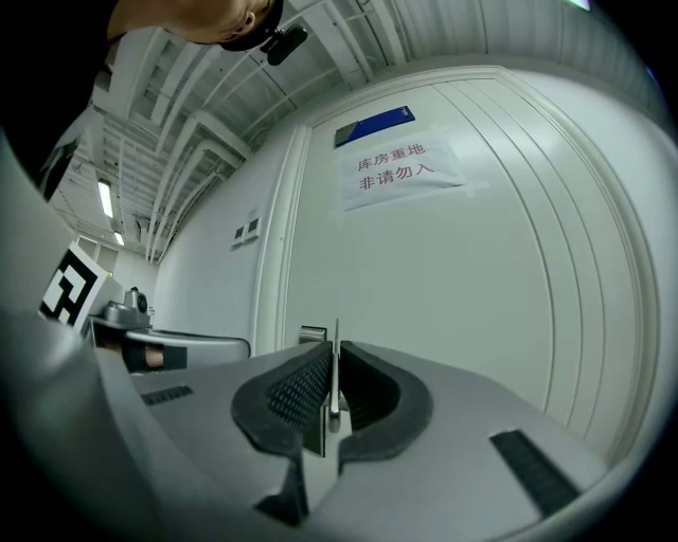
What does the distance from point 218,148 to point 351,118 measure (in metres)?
1.030

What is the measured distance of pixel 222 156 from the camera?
930 millimetres

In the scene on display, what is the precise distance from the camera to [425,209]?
0.991ft

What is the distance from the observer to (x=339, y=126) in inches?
21.48

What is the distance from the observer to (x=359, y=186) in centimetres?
40.0

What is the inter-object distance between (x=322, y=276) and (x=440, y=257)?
0.835 ft

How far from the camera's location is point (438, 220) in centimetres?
28.4

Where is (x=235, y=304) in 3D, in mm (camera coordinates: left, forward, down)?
(380, 528, 152)

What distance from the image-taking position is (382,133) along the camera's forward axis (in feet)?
1.376

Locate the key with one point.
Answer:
(335,364)

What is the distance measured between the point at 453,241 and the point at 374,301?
0.189m

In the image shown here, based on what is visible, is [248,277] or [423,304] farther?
[248,277]

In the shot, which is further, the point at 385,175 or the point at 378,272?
the point at 385,175

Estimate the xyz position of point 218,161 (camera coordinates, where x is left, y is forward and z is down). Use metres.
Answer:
(1.004, 1.027, -0.861)

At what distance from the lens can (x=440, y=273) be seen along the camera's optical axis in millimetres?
259

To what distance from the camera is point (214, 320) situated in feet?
1.944

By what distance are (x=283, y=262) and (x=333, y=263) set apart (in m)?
0.166

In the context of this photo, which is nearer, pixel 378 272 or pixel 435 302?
pixel 435 302
